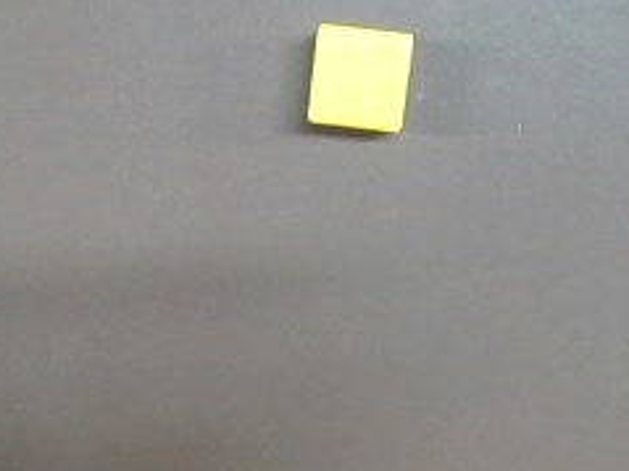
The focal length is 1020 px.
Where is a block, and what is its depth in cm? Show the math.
Pixel: (359, 88)
Edges: (354, 126), (366, 27)
Apparent size = sqrt((366 - 354)^2 + (126 - 27)^2) = 100 px
Real size ≈ 5.1 cm
Distance = focal length * real size / apparent size = 1020 * 5.1 / 100 = 52.0 cm
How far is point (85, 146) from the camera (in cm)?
59.3
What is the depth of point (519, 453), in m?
0.625
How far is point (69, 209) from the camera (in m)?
0.602
